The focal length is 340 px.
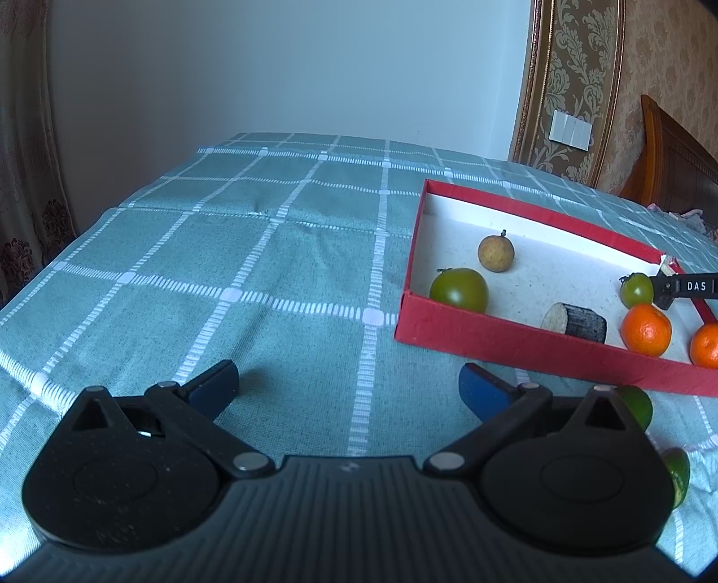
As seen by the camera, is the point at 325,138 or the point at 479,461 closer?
the point at 479,461

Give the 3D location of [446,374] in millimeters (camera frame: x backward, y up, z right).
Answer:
(-167, -48, 51)

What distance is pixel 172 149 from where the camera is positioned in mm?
705

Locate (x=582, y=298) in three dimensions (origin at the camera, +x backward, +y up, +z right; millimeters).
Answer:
(-227, -12, 192)

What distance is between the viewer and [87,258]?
223mm

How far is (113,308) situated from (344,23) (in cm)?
75.4

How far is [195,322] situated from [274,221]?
13.1 centimetres

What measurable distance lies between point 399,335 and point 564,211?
392mm

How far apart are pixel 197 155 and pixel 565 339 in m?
0.518

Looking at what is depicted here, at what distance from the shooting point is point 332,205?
32.0 cm

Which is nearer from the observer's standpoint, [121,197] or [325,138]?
[325,138]

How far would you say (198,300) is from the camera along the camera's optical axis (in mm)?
196

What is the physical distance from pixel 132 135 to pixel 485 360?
2.933 feet

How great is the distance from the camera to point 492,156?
81.7 cm

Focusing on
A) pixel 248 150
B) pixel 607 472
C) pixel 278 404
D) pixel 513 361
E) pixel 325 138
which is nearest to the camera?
pixel 607 472

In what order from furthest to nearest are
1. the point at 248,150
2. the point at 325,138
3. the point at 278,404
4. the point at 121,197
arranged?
the point at 121,197 → the point at 325,138 → the point at 248,150 → the point at 278,404

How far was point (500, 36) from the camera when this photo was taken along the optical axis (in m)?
0.631

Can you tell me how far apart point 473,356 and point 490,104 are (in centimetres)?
83.8

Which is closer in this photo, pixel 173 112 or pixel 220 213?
pixel 220 213

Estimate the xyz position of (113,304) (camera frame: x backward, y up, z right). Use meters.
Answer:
(-0.184, -0.014, -0.158)

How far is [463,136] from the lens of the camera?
0.797 m

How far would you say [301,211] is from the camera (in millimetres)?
301

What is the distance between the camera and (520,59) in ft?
2.045
